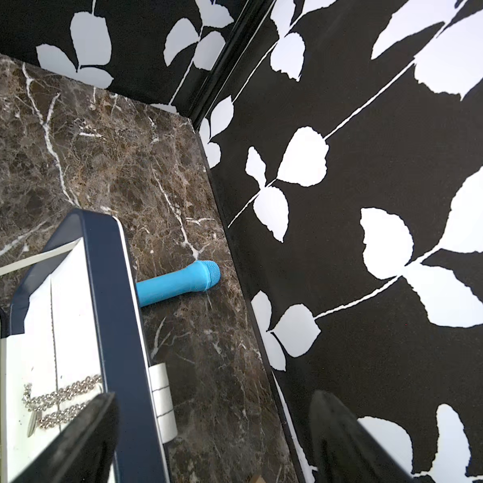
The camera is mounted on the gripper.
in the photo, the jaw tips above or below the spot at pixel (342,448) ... above
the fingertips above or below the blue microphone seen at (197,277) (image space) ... below
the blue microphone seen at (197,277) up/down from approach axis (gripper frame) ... 13.7 centimeters down
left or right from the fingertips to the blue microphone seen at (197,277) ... left
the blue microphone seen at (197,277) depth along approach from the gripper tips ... 29.4 centimeters
